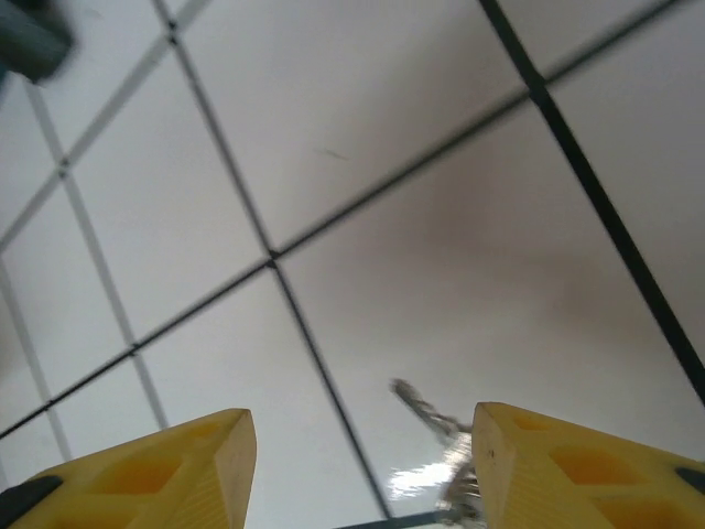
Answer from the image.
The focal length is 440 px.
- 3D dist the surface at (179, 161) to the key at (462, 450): 15.2 cm
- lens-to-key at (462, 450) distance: 13.1 cm
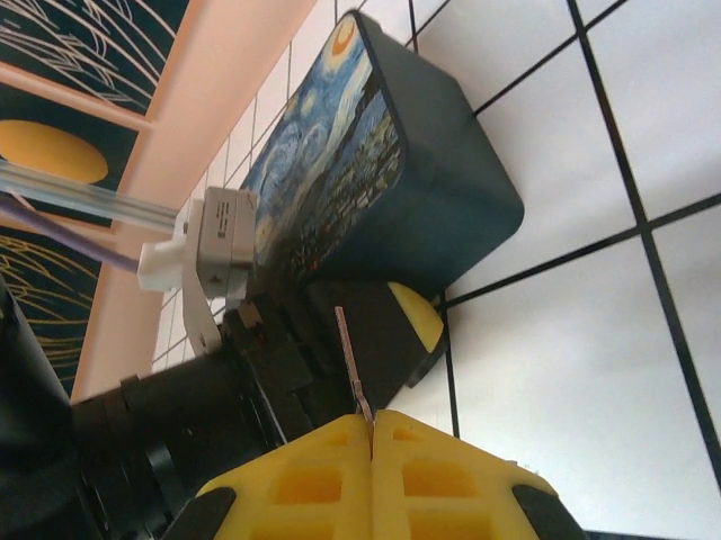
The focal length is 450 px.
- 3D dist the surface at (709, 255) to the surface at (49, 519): 21.4 cm
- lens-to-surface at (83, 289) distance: 82.8 cm
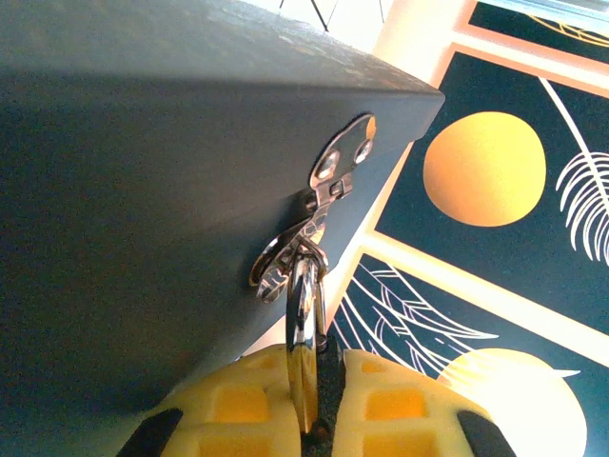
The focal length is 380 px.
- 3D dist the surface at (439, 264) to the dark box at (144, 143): 61.9 cm
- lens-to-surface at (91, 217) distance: 3.6 cm
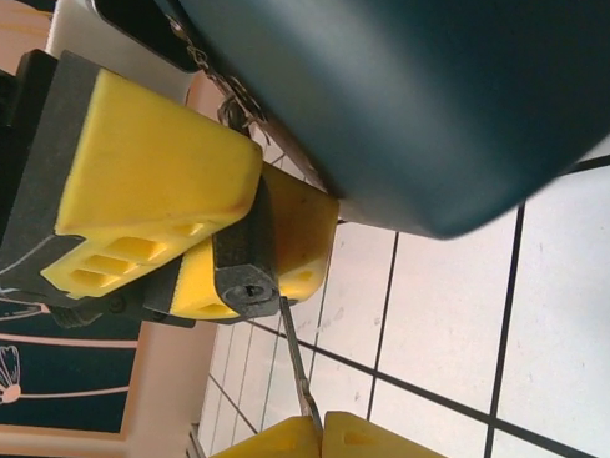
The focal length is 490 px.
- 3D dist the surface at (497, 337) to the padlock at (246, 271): 14.2 cm
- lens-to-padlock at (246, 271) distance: 9.7 cm
